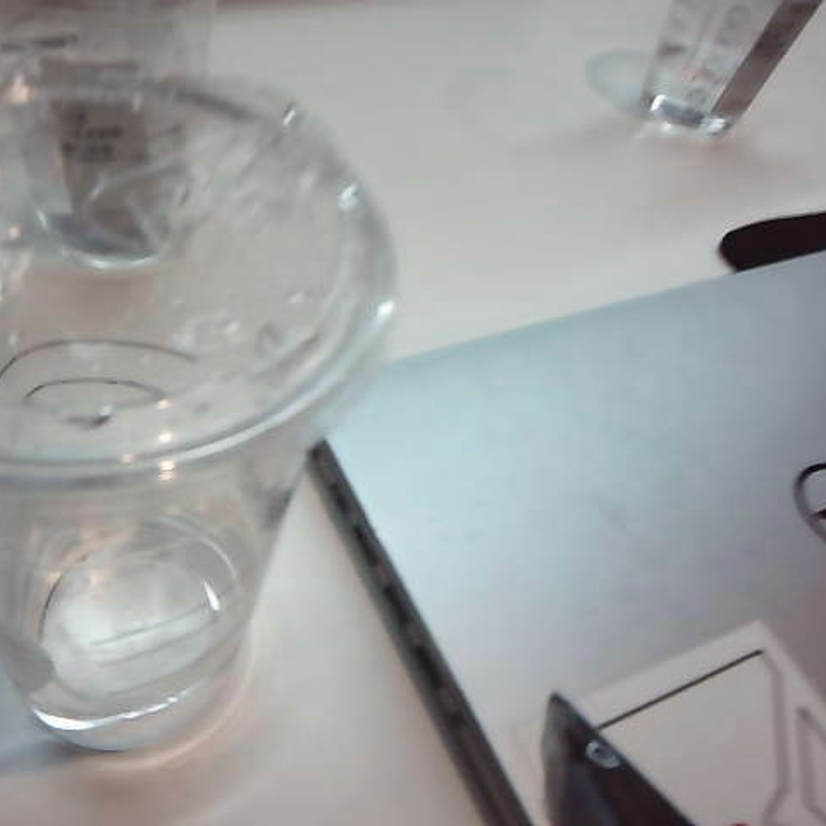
Question: Say whether the laptop near x=592, y=503 is left of the gripper. Reply YES or NO.
Answer: NO

Question: the depth at the laptop near x=592, y=503? Reply in plain English.
Answer: The camera is 26.5 cm from the laptop near x=592, y=503.

